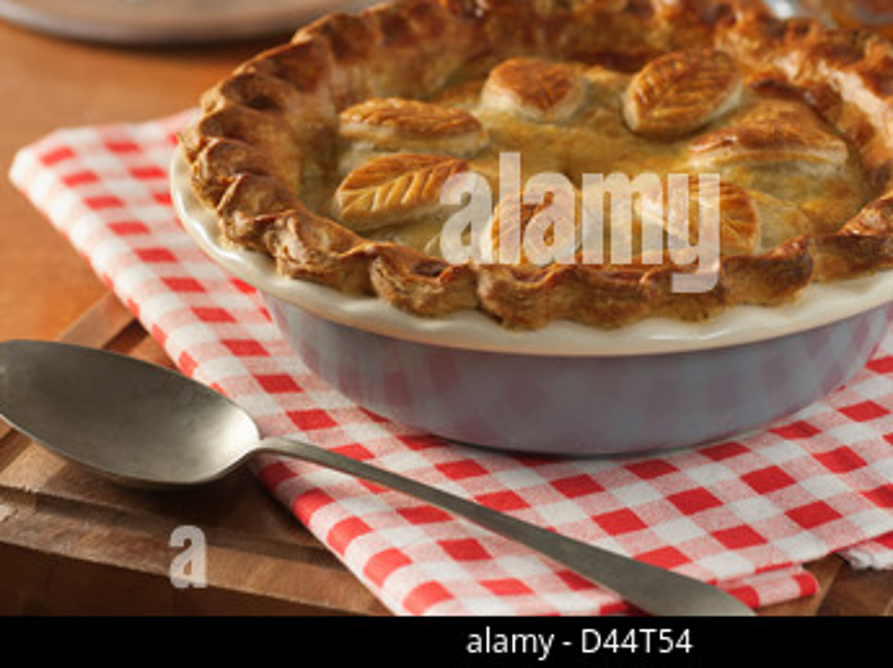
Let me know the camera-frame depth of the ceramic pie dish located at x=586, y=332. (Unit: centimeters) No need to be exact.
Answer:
It's roughly 67 cm from the lens.
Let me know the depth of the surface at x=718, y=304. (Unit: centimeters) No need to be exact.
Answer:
It's roughly 68 cm from the lens.
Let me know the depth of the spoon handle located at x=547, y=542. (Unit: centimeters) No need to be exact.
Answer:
It's roughly 67 cm from the lens.
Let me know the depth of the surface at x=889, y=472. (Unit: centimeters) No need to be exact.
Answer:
It's roughly 72 cm from the lens.
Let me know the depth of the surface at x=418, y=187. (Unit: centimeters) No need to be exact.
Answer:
It's roughly 73 cm from the lens.
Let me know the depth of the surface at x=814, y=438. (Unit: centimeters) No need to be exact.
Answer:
It's roughly 74 cm from the lens.
